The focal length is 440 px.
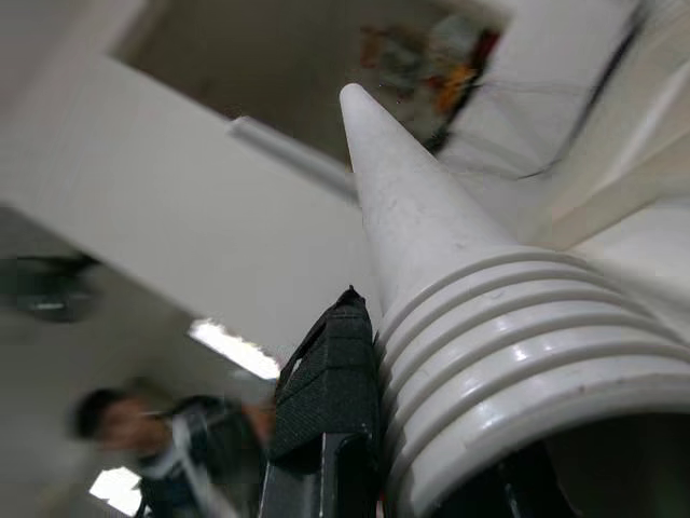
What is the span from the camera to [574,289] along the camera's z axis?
0.278 feet

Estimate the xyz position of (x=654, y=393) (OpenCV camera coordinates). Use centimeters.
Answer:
(4.8, 2.2, 6.9)

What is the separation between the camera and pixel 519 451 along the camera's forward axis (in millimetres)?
76

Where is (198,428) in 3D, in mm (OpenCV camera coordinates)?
(-91, 106, 266)

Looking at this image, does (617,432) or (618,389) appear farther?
(617,432)

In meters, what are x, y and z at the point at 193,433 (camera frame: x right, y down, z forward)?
(-0.094, 0.108, 0.264)

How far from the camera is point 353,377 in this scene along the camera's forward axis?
0.070 metres

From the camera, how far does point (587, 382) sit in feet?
0.235

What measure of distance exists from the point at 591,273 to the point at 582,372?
0.024 meters

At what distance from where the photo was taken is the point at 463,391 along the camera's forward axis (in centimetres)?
7.5

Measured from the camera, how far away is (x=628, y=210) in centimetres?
37.0

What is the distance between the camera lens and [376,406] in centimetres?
7.1

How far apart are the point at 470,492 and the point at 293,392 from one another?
0.035 metres

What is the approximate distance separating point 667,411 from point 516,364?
0.023 m

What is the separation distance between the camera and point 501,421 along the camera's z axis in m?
0.071

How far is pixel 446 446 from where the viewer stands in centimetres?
7.3
